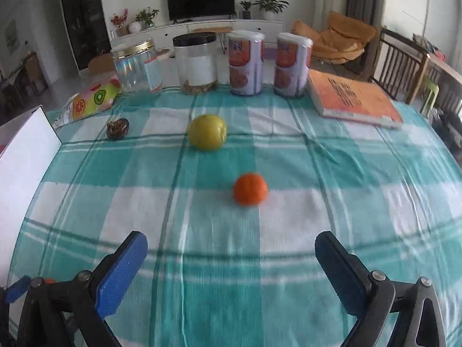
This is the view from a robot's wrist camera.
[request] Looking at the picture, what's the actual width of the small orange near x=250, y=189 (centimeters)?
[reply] 3.6
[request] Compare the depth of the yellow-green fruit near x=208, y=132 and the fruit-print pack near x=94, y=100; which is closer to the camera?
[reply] yellow-green fruit
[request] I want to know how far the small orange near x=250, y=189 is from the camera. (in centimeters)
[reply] 19.7
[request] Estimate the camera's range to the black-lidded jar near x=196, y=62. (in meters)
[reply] 0.318
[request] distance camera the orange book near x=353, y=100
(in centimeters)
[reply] 31.5
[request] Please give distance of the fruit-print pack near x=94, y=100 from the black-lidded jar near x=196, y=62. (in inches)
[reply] 9.4
